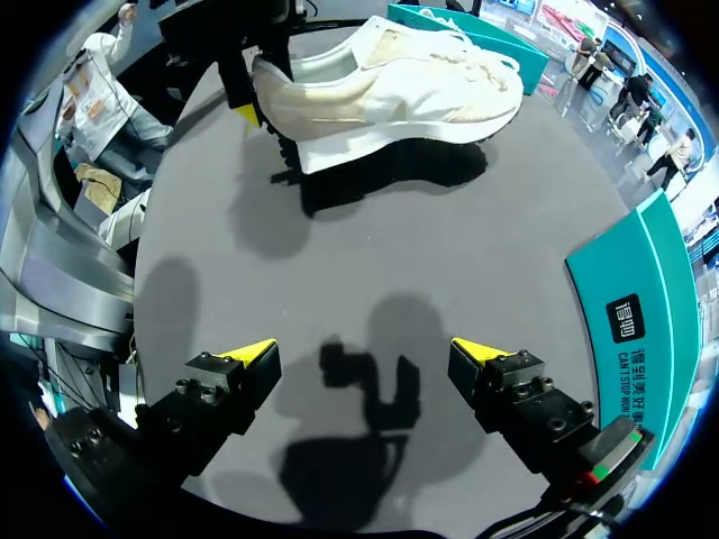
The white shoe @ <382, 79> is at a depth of 15 centimetres.
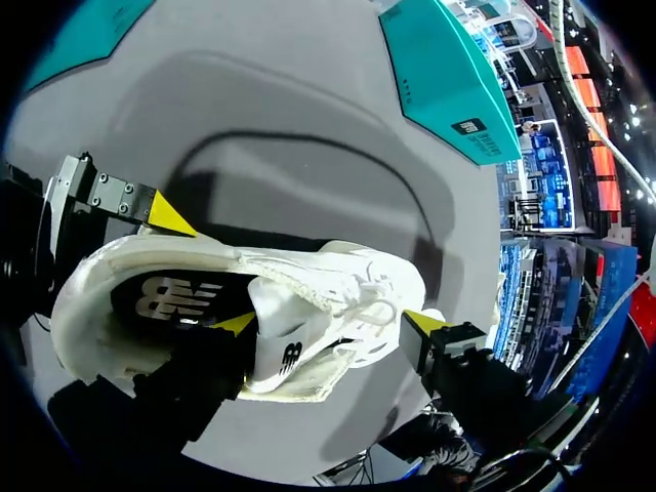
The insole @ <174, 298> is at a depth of 11 centimetres.
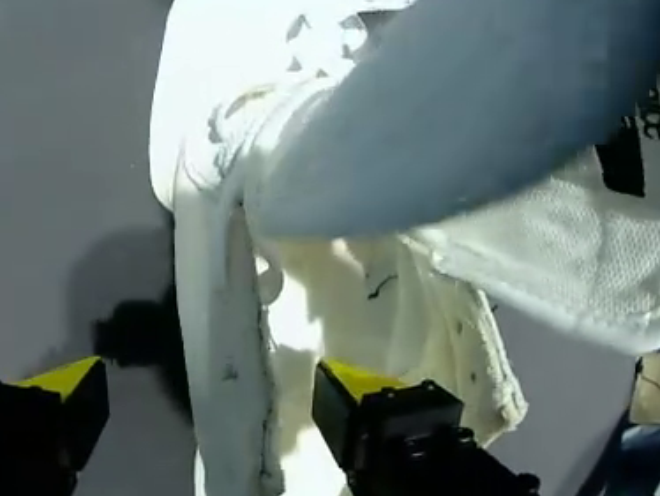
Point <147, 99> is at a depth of 15 centimetres.
